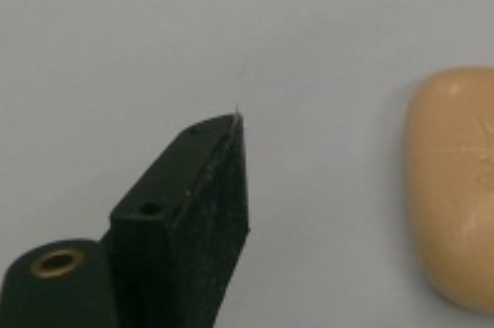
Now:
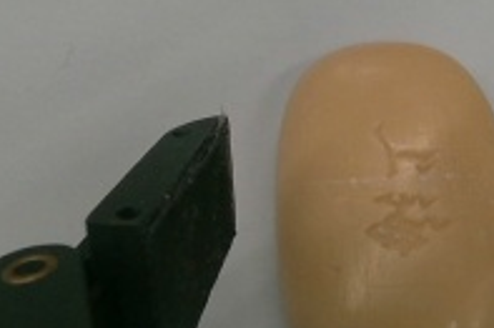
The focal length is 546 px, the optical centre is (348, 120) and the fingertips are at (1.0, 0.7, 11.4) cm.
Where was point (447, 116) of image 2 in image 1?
out of view
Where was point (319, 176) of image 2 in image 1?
[439, 145]
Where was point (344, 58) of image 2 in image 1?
[450, 74]
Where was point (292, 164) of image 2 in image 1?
[417, 137]
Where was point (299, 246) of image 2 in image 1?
[425, 188]
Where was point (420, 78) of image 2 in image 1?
out of view
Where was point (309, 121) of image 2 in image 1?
[429, 111]
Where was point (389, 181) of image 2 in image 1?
[487, 150]
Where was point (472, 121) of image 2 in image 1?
out of view
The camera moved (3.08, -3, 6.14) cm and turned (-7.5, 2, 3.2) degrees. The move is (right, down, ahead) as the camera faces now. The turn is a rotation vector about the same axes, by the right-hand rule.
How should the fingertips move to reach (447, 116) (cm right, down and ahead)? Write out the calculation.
Same point in image 1: out of view, so can't triangulate
Estimated depth: about 13.2 cm
Right of the camera = (x - centre x) * depth / focal length = (447 - 348) * 13.2 / 546 = 2.4 cm
Down from the camera = (y - centre y) * depth / focal length = (116 - 120) * 13.2 / 546 = -0.1 cm
Offset = (right, down, depth) - fingertips = (2.4, -0.1, 13.2) - (1.0, 0.7, 11.4) = (1.4, -0.8, 1.8) cm
Would closing now pinch that exact spot? no
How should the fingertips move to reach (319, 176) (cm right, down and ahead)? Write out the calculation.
Same point in image 1: (439, 145)
Lens distortion: small
Without the rotation = (439, 145) rotated by (7.5, -2, -3.2) degrees = (419, 69)
Disparity in y = 69 - 176 = -107 px
Pixels from centre = 69 - 120 = -51 px
Depth = (focal length * move down - pixels from centre * move ahead) / disparity = (546 * (-3) - (-51) * 6.14) / (-107) = (-1638 - (-313.14)) / (-107) = -1324.86 / (-107) = 12.4 cm
Right of the camera = (x - centre x) * depth / focal length = (319 - 348) * 12.4 / 546 = -0.7 cm
Down from the camera = (y - centre y) * depth / focal length = (176 - 120) * 12.4 / 546 = 1.3 cm
Offset = (right, down, depth) - fingertips = (-0.7, 1.3, 12.4) - (1.0, 0.7, 11.4) = (-1.7, 0.6, 1.0) cm
Would closing now pinch that exact spot? maybe
